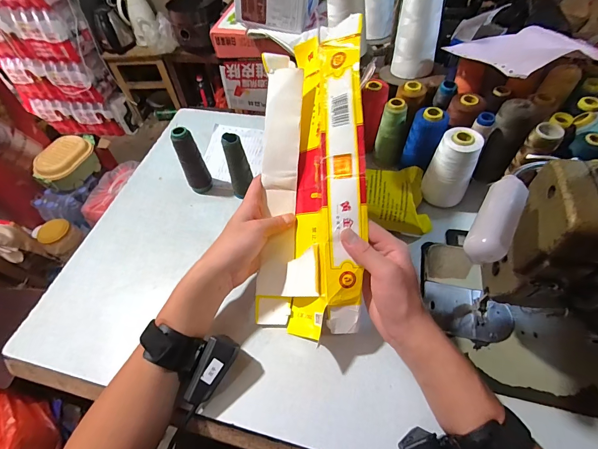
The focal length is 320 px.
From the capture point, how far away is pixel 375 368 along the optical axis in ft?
1.169

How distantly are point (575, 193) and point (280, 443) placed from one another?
1.100ft

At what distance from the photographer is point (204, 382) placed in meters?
0.319

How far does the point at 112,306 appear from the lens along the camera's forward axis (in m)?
0.411

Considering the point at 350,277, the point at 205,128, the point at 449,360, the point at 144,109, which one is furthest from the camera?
the point at 144,109

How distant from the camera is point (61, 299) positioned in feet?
1.387

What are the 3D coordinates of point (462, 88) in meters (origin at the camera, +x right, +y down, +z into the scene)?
(0.261, -0.217, 0.517)

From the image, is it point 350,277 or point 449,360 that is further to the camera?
point 350,277

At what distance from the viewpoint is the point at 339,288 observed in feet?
1.082

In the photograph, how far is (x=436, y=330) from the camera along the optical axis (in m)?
0.292

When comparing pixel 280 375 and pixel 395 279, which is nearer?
pixel 395 279

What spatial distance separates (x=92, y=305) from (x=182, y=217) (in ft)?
0.561

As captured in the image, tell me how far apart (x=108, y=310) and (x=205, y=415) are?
191 millimetres

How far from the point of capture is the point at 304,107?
0.393 m

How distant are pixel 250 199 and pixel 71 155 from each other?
1281 millimetres

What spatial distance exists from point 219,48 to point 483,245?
0.909m

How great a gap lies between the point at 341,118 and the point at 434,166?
19.3 cm

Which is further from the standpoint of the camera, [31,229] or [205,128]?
[31,229]

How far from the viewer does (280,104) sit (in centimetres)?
38.8

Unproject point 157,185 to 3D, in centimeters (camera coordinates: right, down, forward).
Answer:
(-24.6, -6.8, 54.9)

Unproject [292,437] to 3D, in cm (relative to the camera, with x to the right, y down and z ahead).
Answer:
(-0.7, 21.9, 32.2)

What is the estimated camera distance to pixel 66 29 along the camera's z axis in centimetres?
156.3

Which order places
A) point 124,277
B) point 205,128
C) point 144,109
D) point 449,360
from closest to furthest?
1. point 449,360
2. point 124,277
3. point 205,128
4. point 144,109
